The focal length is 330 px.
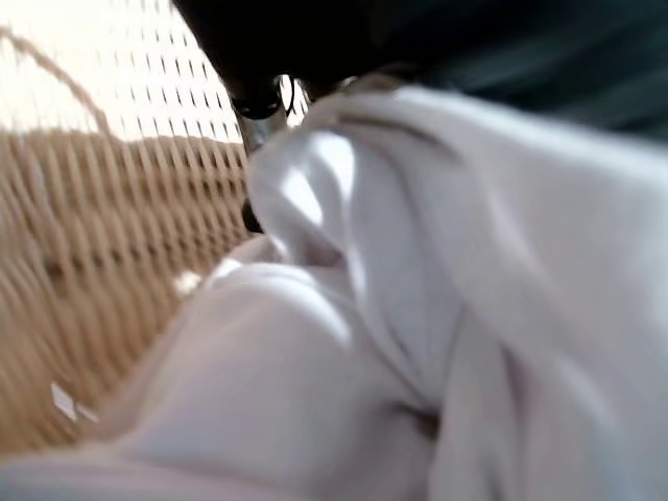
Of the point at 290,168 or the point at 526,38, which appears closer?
the point at 526,38

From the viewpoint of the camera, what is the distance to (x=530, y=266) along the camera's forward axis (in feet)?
0.20

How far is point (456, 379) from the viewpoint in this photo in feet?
0.22

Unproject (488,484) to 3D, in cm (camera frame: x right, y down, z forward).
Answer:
(2.8, 4.2, 6.3)

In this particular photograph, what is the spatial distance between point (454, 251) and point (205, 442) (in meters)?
0.07

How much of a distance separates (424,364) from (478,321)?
1.4cm

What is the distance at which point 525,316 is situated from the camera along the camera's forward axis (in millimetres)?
62

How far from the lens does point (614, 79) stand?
0.157 ft

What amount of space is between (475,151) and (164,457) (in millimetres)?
95

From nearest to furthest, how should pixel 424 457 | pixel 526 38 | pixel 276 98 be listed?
pixel 526 38 → pixel 424 457 → pixel 276 98

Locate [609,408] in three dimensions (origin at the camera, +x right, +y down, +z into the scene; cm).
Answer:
(4.6, 2.4, 5.6)

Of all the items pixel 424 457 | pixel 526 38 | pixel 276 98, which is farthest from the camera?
pixel 276 98

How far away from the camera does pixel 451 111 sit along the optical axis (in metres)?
0.06

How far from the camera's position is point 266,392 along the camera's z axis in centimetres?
7.7

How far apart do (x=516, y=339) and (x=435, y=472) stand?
0.106 feet

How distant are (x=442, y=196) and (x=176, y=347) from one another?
0.08 meters

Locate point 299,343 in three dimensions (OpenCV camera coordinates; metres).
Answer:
(-0.010, 0.018, 0.077)

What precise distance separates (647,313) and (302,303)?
2.52 inches

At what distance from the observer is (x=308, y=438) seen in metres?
0.07

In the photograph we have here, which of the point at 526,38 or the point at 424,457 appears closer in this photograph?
the point at 526,38

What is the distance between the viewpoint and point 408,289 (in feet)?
0.23

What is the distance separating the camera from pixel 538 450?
0.06 m
